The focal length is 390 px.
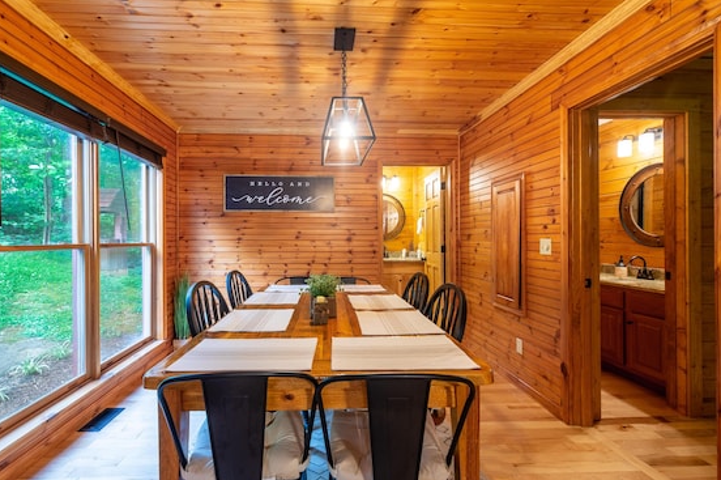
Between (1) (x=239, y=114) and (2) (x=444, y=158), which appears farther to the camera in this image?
(2) (x=444, y=158)

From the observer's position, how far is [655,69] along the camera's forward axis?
2.02 meters

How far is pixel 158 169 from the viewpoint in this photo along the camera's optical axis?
393 cm

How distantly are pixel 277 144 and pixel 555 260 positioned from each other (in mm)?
3166

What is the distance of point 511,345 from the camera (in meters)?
3.41

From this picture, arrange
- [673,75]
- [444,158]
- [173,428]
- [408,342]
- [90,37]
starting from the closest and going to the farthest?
[173,428], [408,342], [90,37], [673,75], [444,158]

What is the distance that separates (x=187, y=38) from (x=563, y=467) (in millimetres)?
3314

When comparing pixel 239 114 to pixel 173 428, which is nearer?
pixel 173 428

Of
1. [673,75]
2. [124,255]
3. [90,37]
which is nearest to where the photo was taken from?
[90,37]

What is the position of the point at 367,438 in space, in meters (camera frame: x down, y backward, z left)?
(0.72, -1.40, -0.02)

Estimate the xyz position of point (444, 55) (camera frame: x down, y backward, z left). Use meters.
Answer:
(-1.26, -2.72, -0.57)

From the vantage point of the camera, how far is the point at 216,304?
2563mm

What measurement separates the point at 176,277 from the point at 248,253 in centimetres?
82

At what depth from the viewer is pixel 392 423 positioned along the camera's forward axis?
1119 mm

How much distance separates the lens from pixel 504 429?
252 centimetres

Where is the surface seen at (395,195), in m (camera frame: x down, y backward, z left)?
(-0.75, -6.63, -0.58)

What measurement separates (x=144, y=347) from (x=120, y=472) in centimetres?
188

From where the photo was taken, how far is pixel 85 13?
2161mm

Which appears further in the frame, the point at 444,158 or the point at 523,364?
the point at 444,158

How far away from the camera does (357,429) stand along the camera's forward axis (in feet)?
4.84

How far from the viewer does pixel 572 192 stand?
2.64 m

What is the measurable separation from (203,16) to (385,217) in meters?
4.65

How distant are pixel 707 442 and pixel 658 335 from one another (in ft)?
2.78
